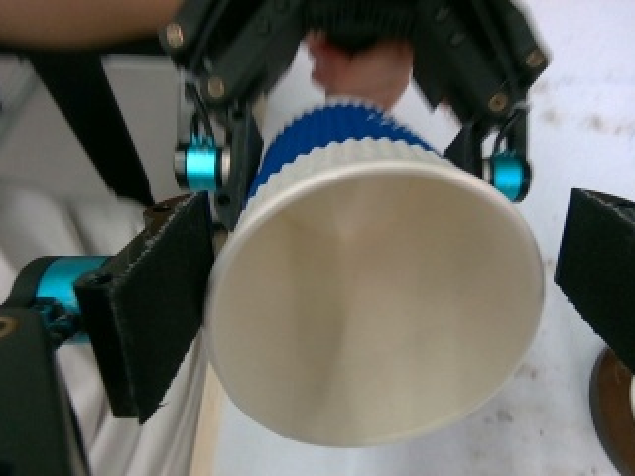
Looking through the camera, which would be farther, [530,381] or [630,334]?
[530,381]

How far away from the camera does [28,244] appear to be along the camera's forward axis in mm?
330

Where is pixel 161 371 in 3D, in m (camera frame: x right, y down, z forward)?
(-0.027, 0.024, 0.079)

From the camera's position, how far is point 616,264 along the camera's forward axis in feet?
0.263

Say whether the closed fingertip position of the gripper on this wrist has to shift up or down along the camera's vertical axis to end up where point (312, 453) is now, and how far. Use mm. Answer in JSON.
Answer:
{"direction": "down", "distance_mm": 111}

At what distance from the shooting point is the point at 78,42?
1.113ft

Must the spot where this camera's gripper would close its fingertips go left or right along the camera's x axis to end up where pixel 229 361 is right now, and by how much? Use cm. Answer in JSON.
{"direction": "left", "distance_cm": 3.6}

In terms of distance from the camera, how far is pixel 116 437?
0.247 m

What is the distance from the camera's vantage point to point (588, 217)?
90 millimetres

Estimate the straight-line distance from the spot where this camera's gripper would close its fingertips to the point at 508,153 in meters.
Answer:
0.059

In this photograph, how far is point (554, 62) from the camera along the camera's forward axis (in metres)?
0.381

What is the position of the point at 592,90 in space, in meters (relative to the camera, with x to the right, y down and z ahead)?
(0.242, -0.131, 0.359)

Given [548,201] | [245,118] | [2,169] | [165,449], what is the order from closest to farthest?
[245,118], [165,449], [548,201], [2,169]

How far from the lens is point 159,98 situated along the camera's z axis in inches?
52.82

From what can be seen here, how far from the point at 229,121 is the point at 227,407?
181mm

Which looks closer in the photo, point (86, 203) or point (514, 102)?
point (514, 102)

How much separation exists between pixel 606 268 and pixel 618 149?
310mm

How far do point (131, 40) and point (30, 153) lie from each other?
3.646 ft

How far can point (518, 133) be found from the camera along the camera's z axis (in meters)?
0.137

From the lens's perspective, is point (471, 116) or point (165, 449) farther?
point (165, 449)

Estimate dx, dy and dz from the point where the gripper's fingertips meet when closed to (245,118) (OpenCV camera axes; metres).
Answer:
(-0.040, -0.042, 0.020)

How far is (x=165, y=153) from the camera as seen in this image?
1.224 metres

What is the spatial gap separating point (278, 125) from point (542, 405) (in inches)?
10.97

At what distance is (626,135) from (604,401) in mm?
226

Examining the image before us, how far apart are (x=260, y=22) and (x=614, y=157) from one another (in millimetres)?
310

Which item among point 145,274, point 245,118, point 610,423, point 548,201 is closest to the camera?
point 145,274

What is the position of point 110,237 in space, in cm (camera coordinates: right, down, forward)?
(-17.2, -0.1, 37.4)
